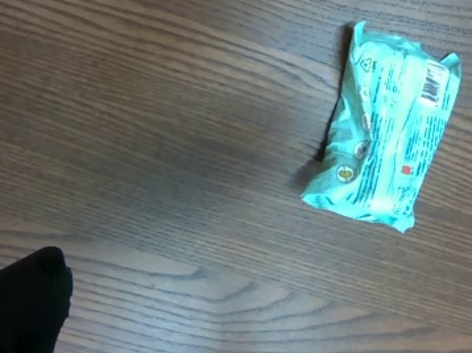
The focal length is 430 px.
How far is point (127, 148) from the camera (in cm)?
28.7
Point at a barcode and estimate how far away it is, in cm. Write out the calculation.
Position in the image: (435, 70)
Edge pixels: (430, 104), (439, 64)
Apparent size = √((439 − 430)² + (104 − 64)²) = 41 px
Actual size ≈ 2.6 cm
Distance = focal length × actual size ÷ apparent size = 430 × 2.6 ÷ 41 = 27.3 cm
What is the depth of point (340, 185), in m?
0.266
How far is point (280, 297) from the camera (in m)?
0.311
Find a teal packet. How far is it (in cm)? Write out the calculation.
Position in the image: (401, 83)
Edge pixels: (356, 218), (411, 42)
Apparent size = √((411 − 356)² + (218 − 42)²) = 184 px
Actual size ≈ 11.9 cm
Distance = focal length × actual size ÷ apparent size = 430 × 11.9 ÷ 184 = 27.8 cm
